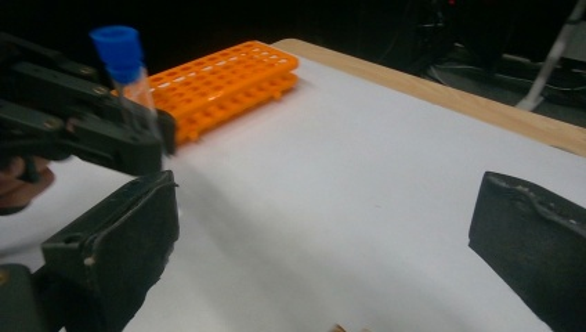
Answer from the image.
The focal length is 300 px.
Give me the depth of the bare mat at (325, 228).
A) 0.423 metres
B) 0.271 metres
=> B
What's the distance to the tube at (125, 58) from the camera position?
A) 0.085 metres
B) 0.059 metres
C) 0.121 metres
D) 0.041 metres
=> C
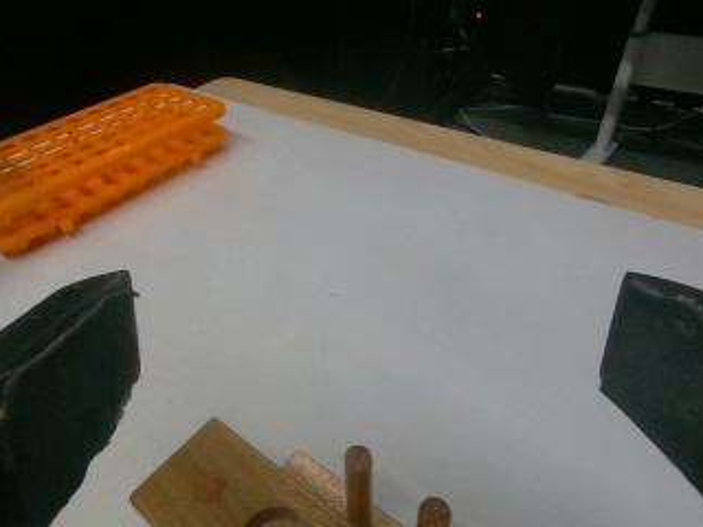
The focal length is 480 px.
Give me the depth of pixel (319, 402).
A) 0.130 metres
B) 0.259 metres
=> B
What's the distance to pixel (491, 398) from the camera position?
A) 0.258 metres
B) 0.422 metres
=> A
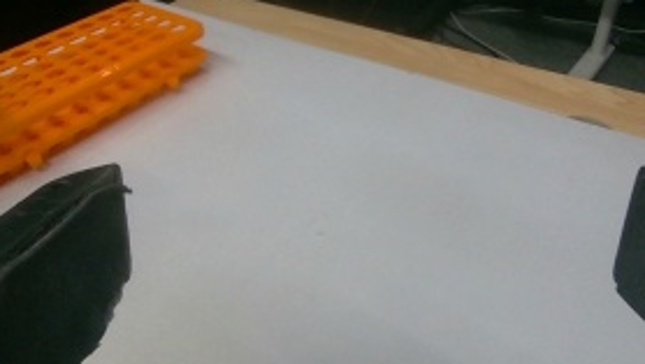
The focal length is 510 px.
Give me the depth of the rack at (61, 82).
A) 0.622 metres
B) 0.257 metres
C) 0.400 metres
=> C
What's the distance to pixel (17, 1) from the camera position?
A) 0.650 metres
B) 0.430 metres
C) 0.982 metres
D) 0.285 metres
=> C
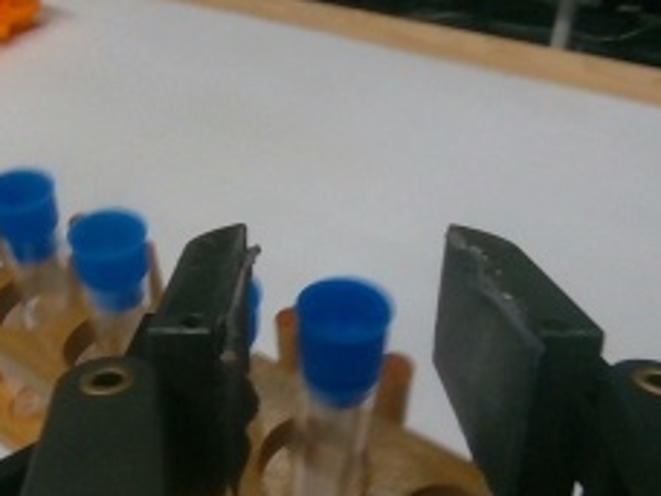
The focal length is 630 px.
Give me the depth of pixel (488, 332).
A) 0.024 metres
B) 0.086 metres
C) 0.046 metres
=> B
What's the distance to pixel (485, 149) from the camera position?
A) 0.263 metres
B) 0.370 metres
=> B
